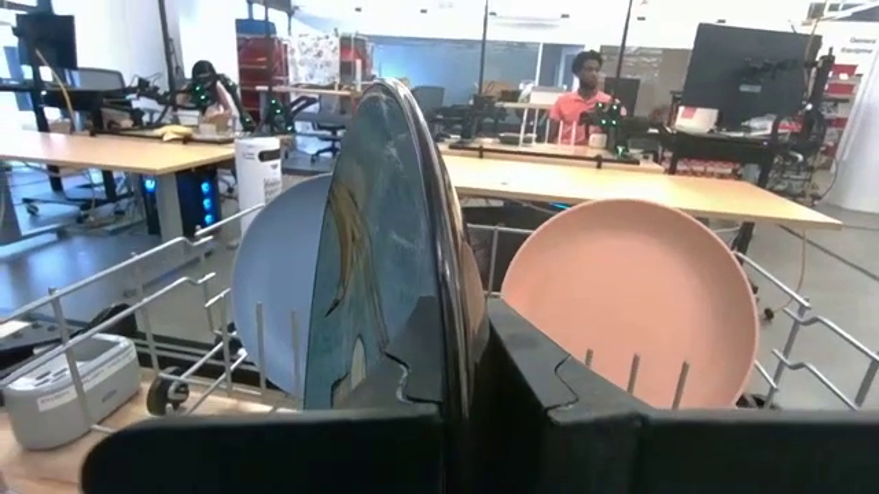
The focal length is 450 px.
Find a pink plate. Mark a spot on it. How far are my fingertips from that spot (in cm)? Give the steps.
Where the fingertips would meet: at (480, 321), depth ~ 10.9 cm
Pink plate: at (626, 283), depth ~ 37.2 cm
Ahead = object depth - fingertip depth = 37.2 - 10.9 = 26.3 cm
Right of the fingertips ~ 14.8 cm
Down from the fingertips ~ 1.3 cm
Distance = sqrt(ahead**2 + right**2 + down**2) = sqrt(26.3**2 + 14.8**2 + 1.3**2) = 30.2 cm
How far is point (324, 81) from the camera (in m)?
4.43
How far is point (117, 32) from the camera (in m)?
3.73
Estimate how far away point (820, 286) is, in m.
2.89
